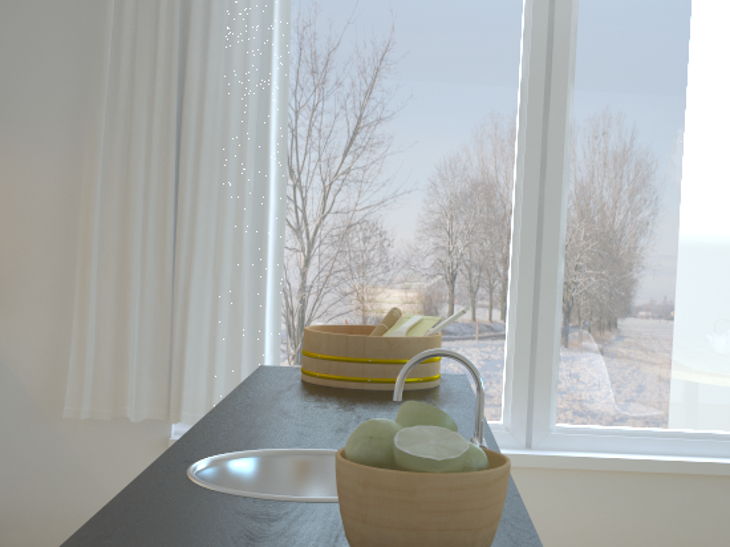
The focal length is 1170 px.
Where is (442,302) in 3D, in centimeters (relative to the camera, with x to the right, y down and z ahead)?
(30, 11, 456)

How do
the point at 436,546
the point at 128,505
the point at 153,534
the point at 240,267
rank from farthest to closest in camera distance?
the point at 240,267 → the point at 128,505 → the point at 153,534 → the point at 436,546

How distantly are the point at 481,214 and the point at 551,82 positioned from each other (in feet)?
1.88

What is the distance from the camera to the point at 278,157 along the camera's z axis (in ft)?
14.6

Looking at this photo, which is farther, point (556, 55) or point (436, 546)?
point (556, 55)

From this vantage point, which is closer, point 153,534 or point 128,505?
point 153,534

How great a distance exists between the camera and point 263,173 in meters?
4.41

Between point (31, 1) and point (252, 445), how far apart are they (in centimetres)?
285

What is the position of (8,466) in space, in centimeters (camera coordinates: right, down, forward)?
(-133, 73, 454)

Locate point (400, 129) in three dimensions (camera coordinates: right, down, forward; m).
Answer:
(0.14, -0.56, 4.54)

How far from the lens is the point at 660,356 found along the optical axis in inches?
179

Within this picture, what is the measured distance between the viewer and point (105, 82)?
4.40 meters

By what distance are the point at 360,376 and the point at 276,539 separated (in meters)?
1.51

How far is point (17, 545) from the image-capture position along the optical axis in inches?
179

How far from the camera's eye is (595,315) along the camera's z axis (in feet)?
14.9

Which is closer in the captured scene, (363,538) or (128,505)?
(363,538)

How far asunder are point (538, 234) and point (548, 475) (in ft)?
3.07

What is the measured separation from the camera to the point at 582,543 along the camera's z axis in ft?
14.7

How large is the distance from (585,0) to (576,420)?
1.63 metres

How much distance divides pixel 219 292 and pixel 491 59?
4.49ft

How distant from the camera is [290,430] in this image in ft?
7.70

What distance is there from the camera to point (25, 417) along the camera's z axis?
4529 millimetres

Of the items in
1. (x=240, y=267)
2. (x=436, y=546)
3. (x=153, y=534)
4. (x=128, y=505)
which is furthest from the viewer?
(x=240, y=267)
